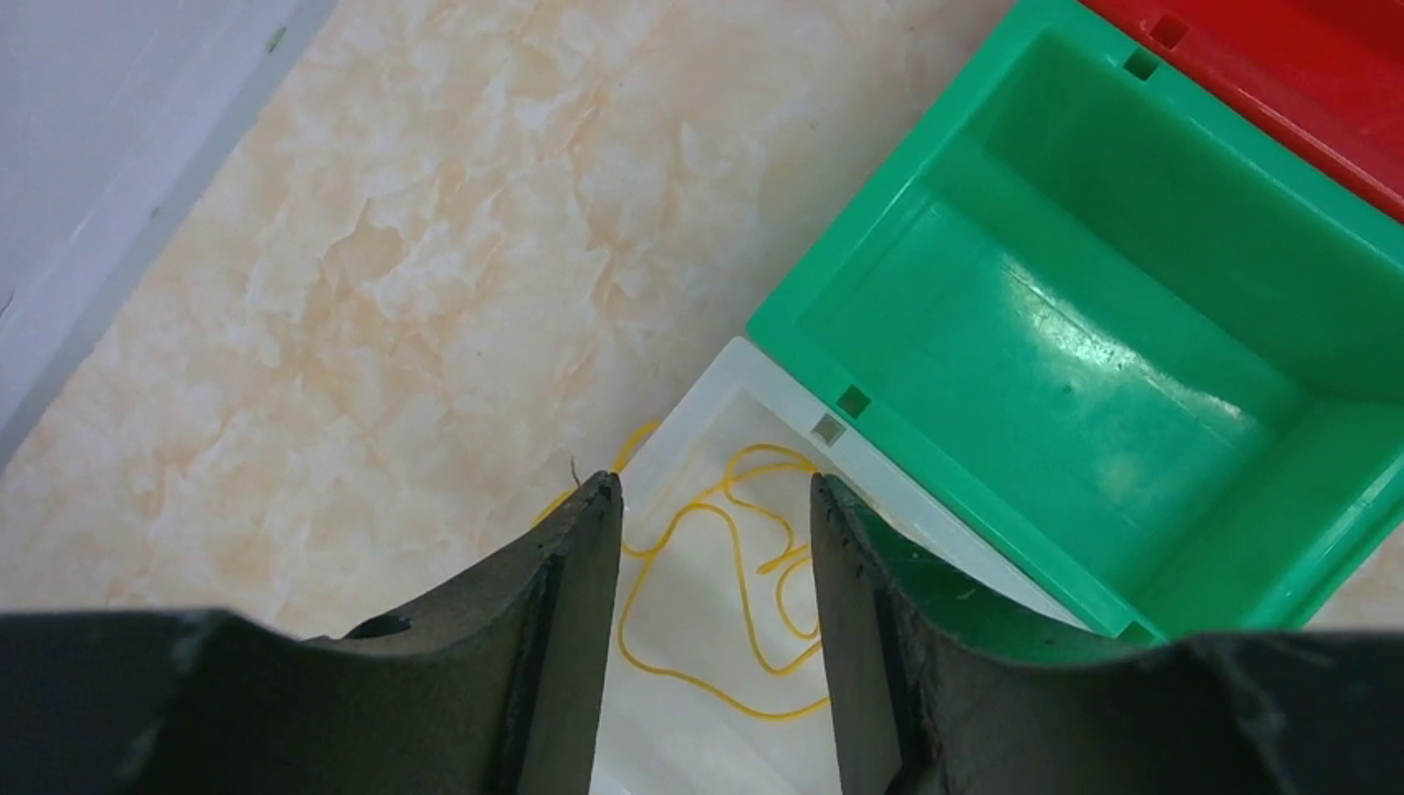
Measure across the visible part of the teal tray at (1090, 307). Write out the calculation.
Real size ≈ 12.0 cm
Edges: (980, 532), (1296, 157)
Size in pixels = √((1296 − 980)² + (532 − 157)²) = 490 px
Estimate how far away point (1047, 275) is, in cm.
25.4
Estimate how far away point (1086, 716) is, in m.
0.04
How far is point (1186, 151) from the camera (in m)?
0.18
